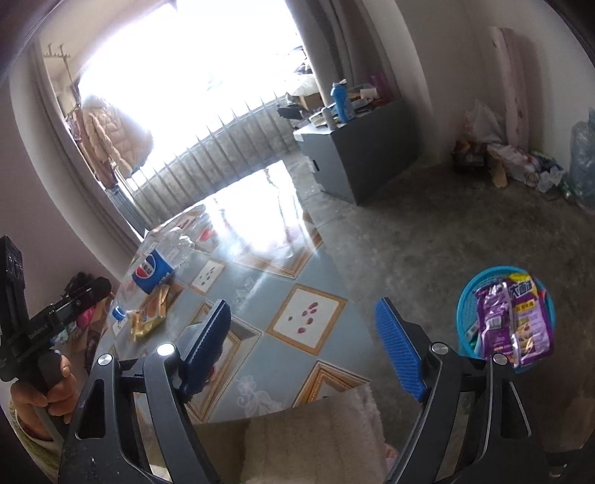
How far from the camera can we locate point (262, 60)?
1.664 meters

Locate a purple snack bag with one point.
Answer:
(513,320)

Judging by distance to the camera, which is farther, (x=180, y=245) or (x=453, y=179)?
(x=453, y=179)

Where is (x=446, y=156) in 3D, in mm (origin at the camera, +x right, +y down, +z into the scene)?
(810, -509, 1053)

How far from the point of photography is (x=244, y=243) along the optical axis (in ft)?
1.204

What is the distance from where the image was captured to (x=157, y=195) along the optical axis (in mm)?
2158

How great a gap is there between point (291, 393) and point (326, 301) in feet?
0.322

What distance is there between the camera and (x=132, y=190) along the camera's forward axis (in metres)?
2.019

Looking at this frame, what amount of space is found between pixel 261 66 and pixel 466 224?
2.177m

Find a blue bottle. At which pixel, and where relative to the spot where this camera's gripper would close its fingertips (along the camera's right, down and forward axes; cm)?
(342, 101), offset (16.8, -66.5, 71.7)

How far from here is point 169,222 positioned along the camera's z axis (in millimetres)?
671

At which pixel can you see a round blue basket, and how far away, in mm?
(469, 298), 408 mm

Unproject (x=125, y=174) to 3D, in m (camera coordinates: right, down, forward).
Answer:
(-1.519, -0.604, 1.449)

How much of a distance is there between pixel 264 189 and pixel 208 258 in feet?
0.666

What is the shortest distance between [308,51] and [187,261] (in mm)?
1268

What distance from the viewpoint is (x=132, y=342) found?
306mm

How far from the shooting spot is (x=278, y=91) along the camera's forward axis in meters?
1.887

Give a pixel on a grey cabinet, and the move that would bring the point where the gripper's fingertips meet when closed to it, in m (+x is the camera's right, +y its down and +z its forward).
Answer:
(357, 156), offset (0.247, -0.446, 0.856)

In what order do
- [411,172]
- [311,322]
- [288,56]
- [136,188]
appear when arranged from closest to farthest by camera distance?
[311,322]
[411,172]
[288,56]
[136,188]

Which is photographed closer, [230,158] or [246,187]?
[246,187]

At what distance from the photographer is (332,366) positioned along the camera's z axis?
174 mm
